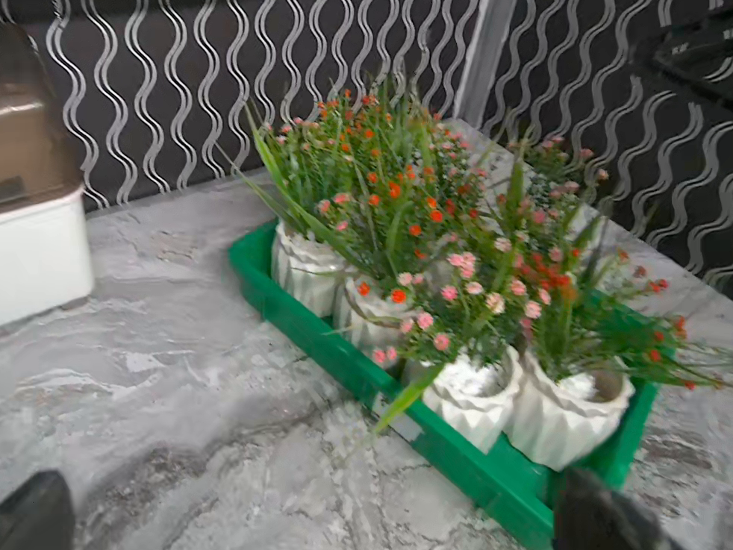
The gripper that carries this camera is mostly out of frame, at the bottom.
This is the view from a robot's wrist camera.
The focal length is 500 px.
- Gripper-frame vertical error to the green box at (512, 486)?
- down 9.0 in
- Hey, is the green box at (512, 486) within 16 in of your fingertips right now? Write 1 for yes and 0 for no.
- 1
